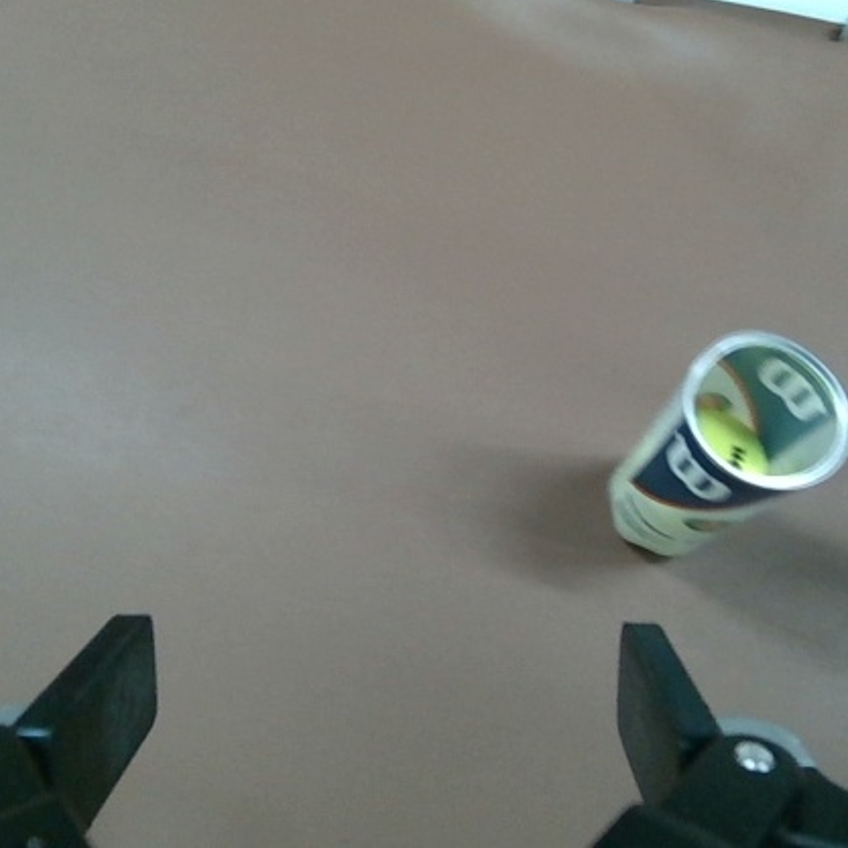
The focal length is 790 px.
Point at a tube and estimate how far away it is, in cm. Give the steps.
Pixel: (676, 482)
Endpoints: (685, 374), (755, 509)
Apparent span = sqrt((755 - 685)^2 + (509 - 374)^2) = 152 px
True span: about 7.5 cm
Distance = focal length * true span / apparent span = 790 * 7.5 / 152 = 39.0 cm
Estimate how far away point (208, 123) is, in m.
0.68
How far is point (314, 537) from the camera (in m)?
0.55
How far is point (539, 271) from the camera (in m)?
0.63
